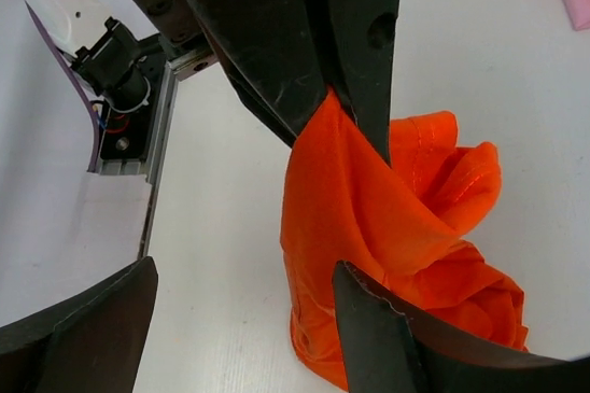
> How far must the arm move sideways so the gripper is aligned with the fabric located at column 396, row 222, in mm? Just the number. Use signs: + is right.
54
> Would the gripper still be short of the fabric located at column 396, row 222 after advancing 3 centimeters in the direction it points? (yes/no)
no
